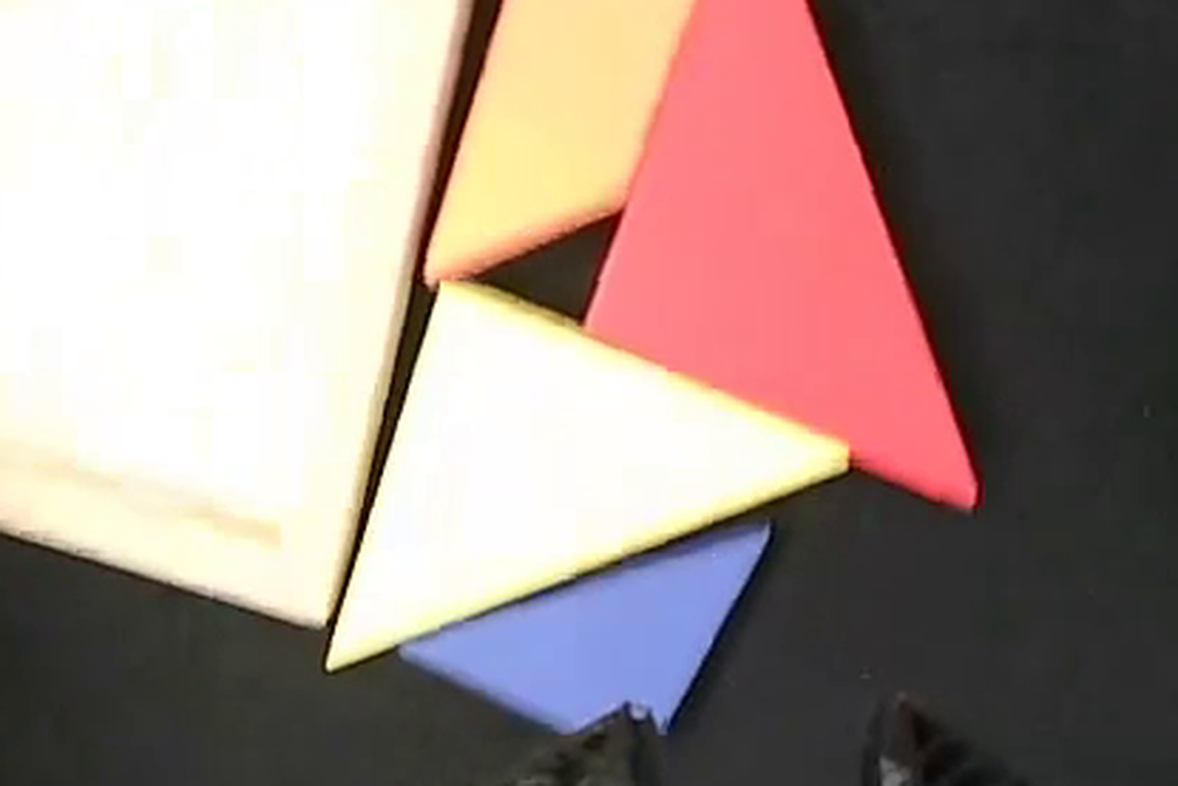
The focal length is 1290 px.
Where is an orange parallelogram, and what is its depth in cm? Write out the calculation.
Position in the image: (577, 89)
Edges: (482, 65), (647, 126)
Apparent span = sqrt((647 - 482)^2 + (126 - 65)^2) = 176 px
Actual span: about 2.6 cm
Distance from the camera = focal length * actual span / apparent span = 1290 * 2.6 / 176 = 19.1 cm
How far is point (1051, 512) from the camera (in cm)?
21.8
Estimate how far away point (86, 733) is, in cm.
23.4
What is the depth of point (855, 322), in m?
0.205
